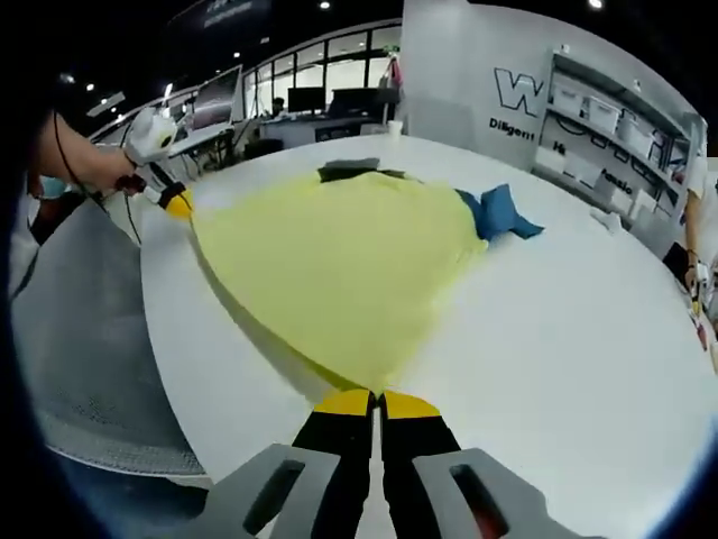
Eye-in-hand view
Guess how far the blue cloth @ (502,212) is from the lens. (in cm)
The range from the camera to the blue cloth @ (502,212) is 30.0 centimetres.
Tell me the distance between the camera and the spot at pixel (482,343). (in cm)
The spot at pixel (482,343) appears at a camera distance of 18.0 centimetres.
Estimate how far from the lens the spot at pixel (461,222) is. (in cm)
The spot at pixel (461,222) is at a depth of 31.3 centimetres.
